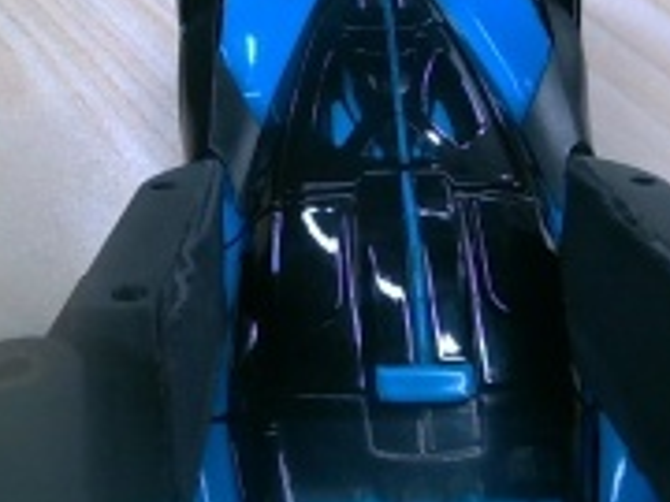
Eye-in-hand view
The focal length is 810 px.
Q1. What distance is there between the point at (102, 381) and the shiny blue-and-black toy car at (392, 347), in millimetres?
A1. 30 millimetres

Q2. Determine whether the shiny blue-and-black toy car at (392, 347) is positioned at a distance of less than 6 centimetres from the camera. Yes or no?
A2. no

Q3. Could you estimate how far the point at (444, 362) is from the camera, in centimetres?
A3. 8.3 centimetres

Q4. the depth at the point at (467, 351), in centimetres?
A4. 8.5 centimetres

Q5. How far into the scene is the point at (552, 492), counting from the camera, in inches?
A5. 3.4 inches

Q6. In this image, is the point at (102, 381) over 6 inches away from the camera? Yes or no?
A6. no

